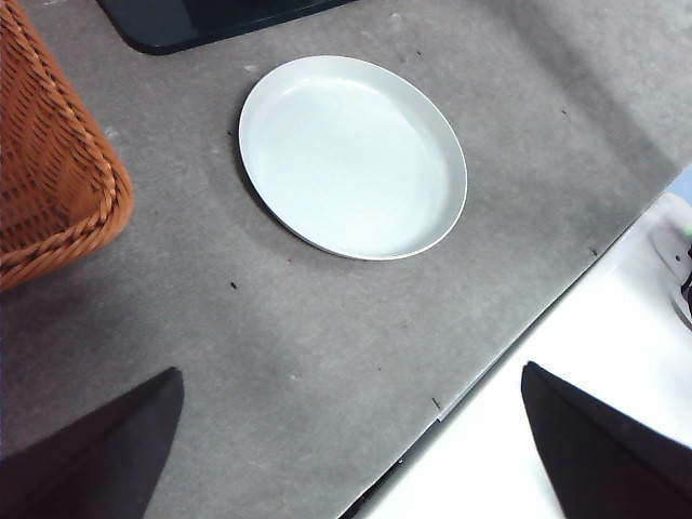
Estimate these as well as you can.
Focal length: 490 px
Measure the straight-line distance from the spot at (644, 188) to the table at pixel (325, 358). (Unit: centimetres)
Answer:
approx. 39.5 cm
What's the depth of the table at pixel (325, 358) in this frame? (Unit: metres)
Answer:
approx. 0.328 m
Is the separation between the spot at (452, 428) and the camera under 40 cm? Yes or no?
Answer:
yes
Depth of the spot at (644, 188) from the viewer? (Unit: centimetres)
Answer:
approx. 51.2 cm
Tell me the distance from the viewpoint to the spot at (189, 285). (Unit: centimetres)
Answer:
approx. 31.6 cm
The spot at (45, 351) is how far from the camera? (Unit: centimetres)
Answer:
approx. 27.5 cm
